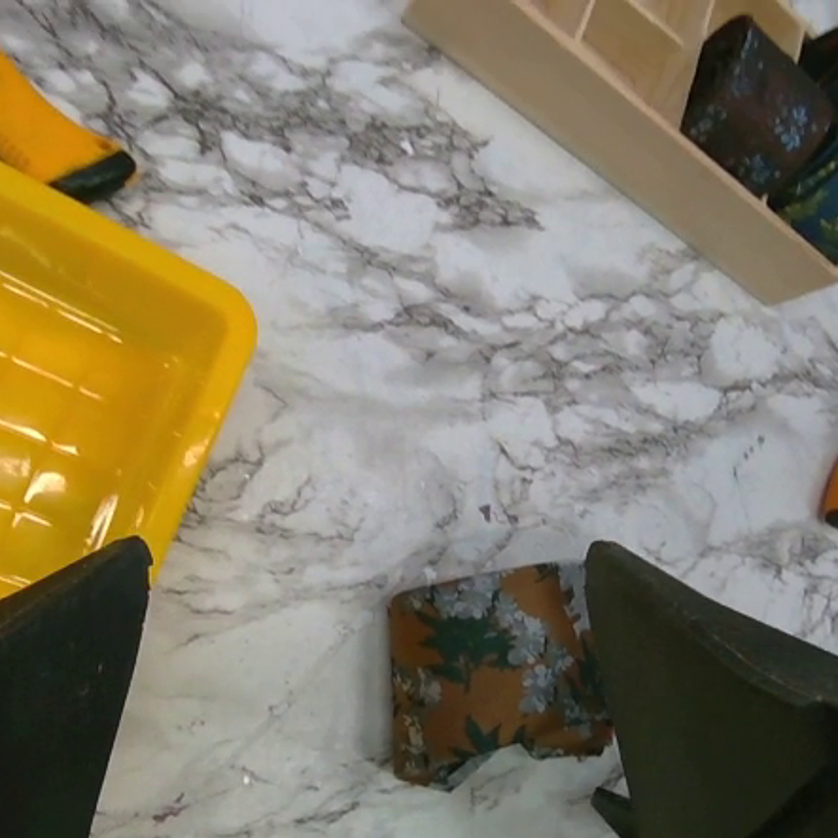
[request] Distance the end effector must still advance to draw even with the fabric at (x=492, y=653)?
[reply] 5.8 centimeters.
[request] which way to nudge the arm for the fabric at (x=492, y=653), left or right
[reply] Right.
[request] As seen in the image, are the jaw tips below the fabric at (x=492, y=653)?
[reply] No.
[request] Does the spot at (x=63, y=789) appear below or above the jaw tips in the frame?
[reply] Below.
